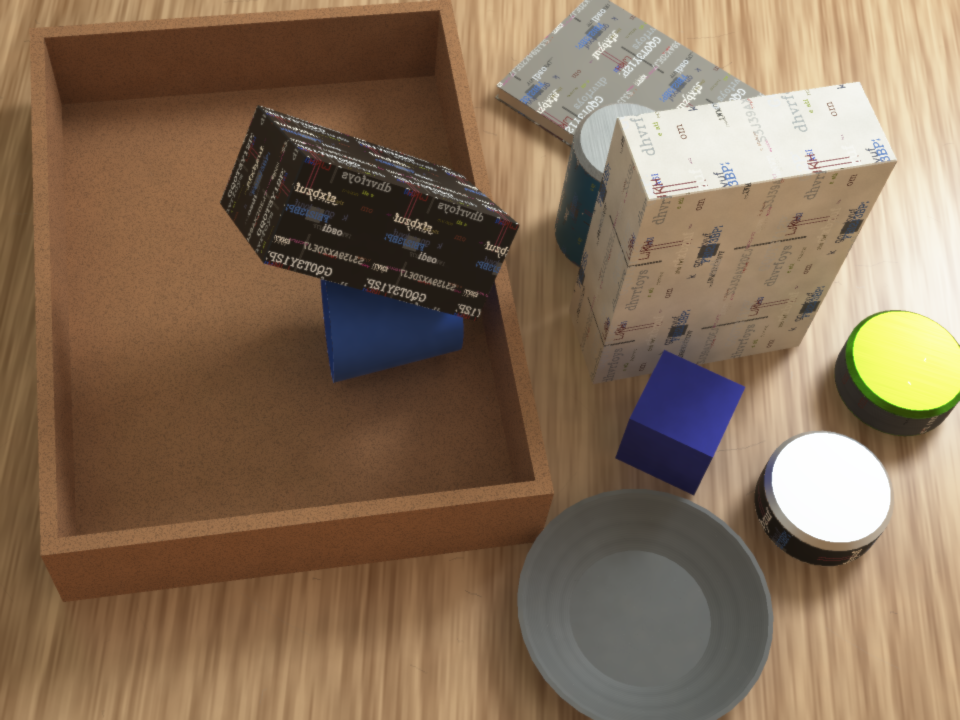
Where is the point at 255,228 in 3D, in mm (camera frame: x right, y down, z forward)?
(-131, -77, 847)

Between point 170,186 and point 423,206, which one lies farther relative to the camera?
point 170,186

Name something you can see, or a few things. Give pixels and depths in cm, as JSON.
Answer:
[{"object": "box", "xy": [724, 226], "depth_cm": 85.6}]

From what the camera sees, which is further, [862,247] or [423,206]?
[862,247]

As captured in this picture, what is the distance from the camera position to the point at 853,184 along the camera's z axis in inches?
33.51

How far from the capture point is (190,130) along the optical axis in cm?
107.4

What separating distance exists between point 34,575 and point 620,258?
41.1 cm

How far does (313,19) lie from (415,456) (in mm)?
330

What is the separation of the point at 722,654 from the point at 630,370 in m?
0.204

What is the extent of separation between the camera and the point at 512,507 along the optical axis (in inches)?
34.60

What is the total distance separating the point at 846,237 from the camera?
904 millimetres

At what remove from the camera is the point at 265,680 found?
87.6cm

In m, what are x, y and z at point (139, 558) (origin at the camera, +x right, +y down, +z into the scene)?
(-0.200, 0.117, 0.852)

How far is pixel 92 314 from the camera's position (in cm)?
99.0

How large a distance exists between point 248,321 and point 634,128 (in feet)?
1.032

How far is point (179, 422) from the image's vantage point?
0.954 m

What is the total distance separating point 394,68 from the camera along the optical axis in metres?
1.104

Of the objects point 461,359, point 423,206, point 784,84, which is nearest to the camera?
point 423,206
